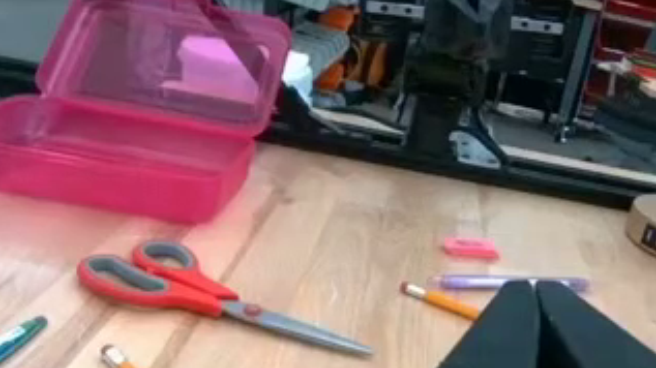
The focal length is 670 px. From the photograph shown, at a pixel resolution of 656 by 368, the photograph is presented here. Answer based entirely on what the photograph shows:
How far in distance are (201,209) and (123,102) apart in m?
0.202

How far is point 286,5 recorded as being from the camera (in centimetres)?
293.1

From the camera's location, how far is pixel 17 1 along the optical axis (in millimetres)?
4636

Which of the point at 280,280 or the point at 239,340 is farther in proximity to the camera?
the point at 280,280

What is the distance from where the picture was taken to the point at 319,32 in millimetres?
3130

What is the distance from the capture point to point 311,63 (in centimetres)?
298.4

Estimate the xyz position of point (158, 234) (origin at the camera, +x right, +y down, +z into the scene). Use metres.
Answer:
(-0.121, 0.038, 0.527)

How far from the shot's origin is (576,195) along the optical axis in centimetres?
72.9

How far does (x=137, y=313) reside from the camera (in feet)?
1.400

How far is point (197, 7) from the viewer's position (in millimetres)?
720

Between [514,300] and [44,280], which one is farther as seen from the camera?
[44,280]

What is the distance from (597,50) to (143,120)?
3.875 m

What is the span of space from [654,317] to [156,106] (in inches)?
19.62

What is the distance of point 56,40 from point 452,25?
1.289ft

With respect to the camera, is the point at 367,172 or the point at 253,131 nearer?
the point at 253,131

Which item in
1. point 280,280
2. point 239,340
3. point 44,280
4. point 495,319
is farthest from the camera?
point 280,280

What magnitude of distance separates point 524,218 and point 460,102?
6.08 inches

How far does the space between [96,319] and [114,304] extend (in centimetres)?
1.9

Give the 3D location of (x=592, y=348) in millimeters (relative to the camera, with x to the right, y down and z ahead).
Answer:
(31, 20, 75)

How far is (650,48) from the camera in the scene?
3469mm

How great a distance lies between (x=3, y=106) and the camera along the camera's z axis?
2.081 ft

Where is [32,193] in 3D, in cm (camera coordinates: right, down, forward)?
(-21.8, 0.7, 55.7)

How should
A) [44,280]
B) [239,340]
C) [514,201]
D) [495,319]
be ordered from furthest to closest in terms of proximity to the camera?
[514,201] > [44,280] > [239,340] > [495,319]
